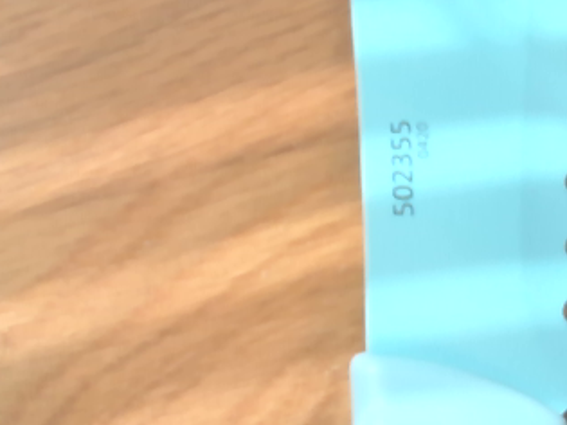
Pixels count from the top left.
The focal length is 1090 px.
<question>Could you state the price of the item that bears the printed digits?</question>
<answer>The photograph does not show its price.</answer>
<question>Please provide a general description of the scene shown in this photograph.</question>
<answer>A surface with brown wood grain fills the left side of the view, while a flat, light blue item with small printed digits occupies the right side. A smooth, pale blue shape with a rounded corner is visible at the bottom right, and several small dark spots appear along the right edge. The image is slightly blurred, with bands of light and shade across it.</answer>
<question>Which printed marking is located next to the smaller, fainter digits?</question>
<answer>The larger number 502355.</answer>
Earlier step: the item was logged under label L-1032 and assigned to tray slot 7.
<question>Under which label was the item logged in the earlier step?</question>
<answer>L-1032</answer>
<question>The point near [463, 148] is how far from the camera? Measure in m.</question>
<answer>~0.169m</answer>
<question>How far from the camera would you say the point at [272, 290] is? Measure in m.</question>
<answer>~0.168m</answer>
